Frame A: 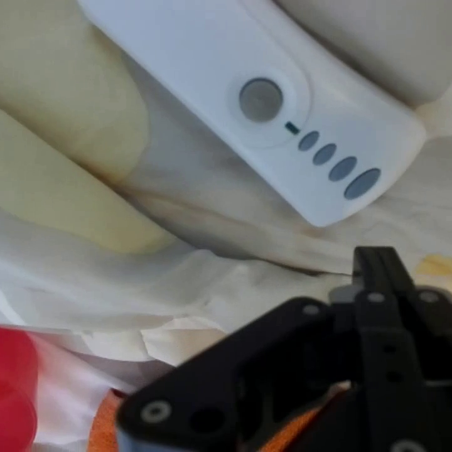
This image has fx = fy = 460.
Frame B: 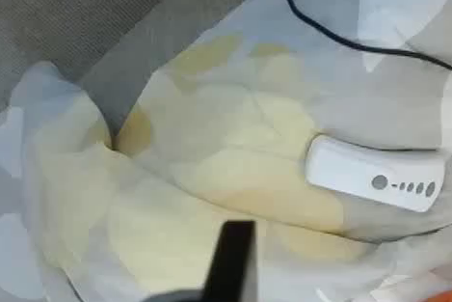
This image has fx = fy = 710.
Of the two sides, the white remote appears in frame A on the right.
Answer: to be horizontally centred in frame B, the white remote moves left.
